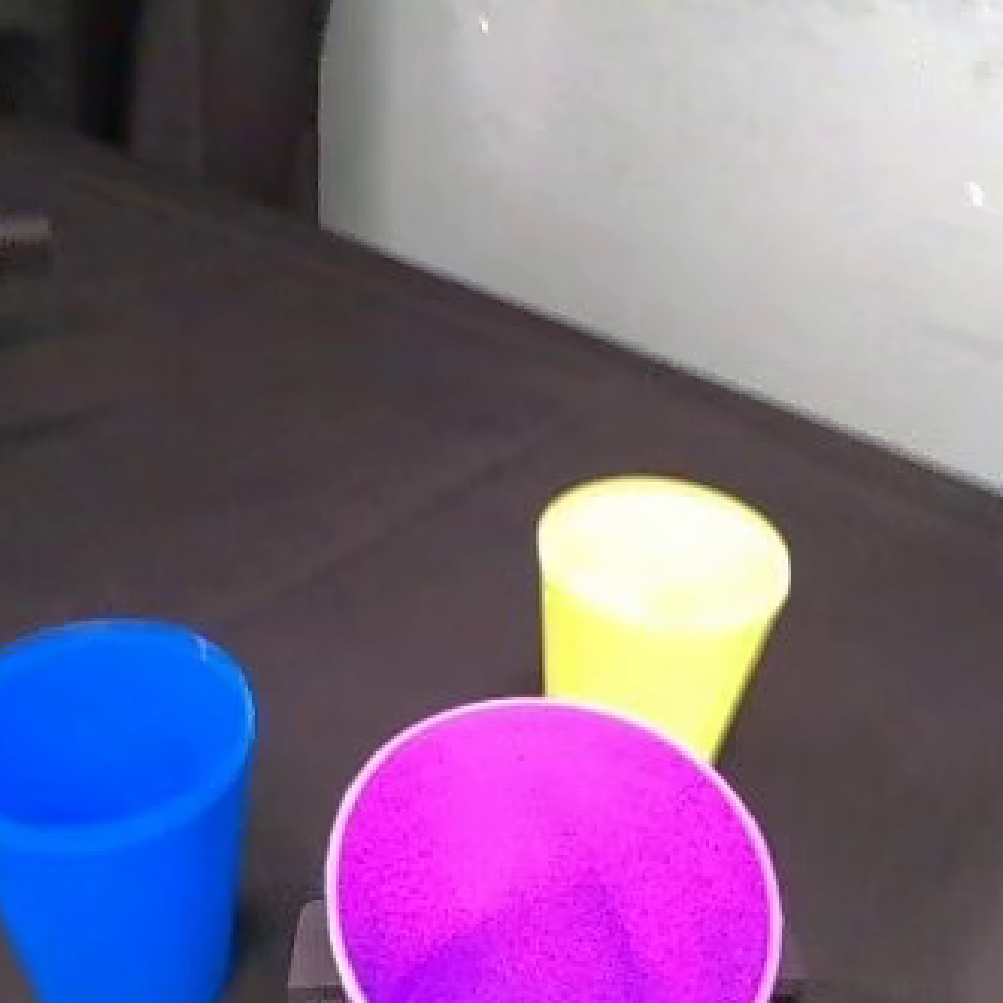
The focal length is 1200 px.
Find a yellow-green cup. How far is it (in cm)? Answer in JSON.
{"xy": [665, 577], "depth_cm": 31.9}
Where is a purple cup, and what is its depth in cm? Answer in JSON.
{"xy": [549, 886], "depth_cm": 18.7}
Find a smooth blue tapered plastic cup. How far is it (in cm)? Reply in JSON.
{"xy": [92, 749], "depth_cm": 27.7}
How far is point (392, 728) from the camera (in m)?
0.365
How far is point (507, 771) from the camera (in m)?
0.178
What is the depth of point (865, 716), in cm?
37.9
